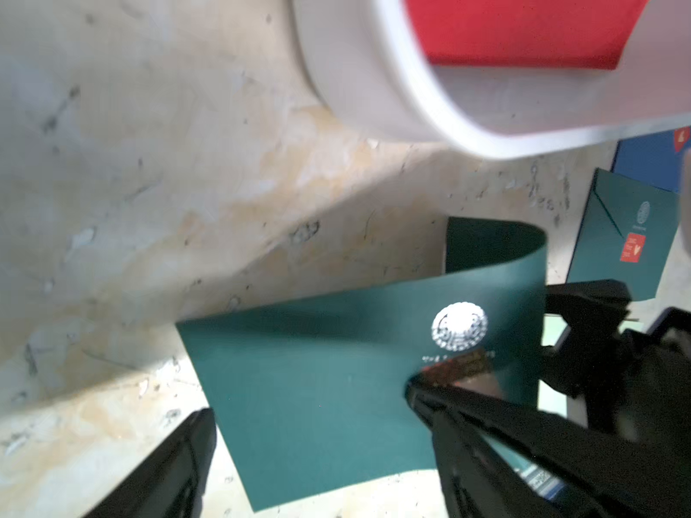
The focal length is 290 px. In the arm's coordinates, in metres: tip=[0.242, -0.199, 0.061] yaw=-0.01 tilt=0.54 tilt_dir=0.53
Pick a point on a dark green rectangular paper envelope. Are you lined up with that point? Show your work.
Dark green rectangular paper envelope: pixel (332, 381)
Going straight down, the gripper lands at: (297, 373)
Error right in the image ≈ 0.014 m
Error up in the image ≈ -0.005 m
Image right, in the arm's axes = (cos(yaw), sin(yaw)) = (cos(-0.01), sin(-0.01)) = (1.000, -0.010)
Image up, in the arm's axes = (-sin(yaw), cos(yaw)) = (0.010, 1.000)
Move = error right × image right + error up × image up = 0.014 × (1.000, -0.010) + (-0.005) × (0.010, 1.000) = (0.014, -0.005) m
New position = tip + move = (0.242, -0.199) + (0.014, -0.005) = (0.256, -0.204) m
Length of the move = √(0.014² + (-0.005)²) = 0.015 m
Lined up (within 0.02 m)? 0.015 < 0.02, so yes
